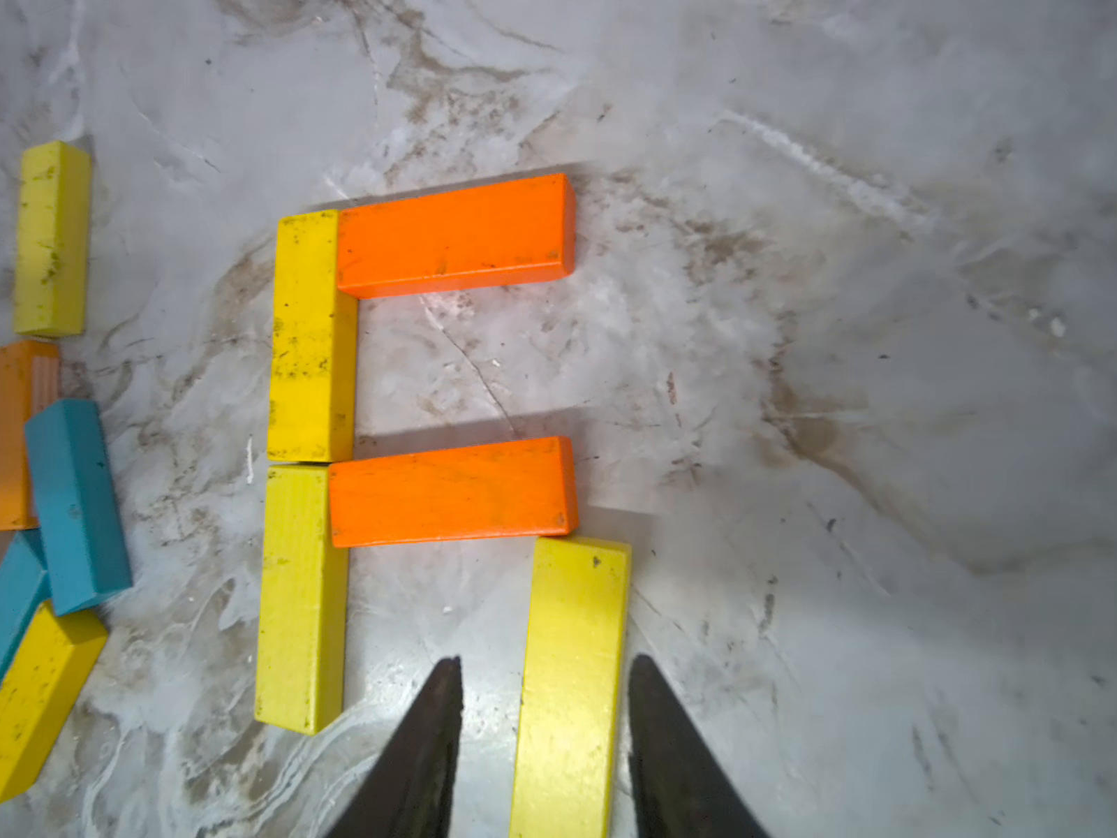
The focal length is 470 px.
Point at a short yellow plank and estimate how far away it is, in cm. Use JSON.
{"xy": [55, 164], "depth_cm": 23.3}
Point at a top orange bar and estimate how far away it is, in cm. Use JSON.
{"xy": [479, 237], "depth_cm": 15.9}
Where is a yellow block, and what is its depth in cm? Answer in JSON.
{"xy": [581, 568], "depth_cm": 14.1}
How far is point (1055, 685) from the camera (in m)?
0.118
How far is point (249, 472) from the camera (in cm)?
20.1
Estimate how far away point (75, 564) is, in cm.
20.9
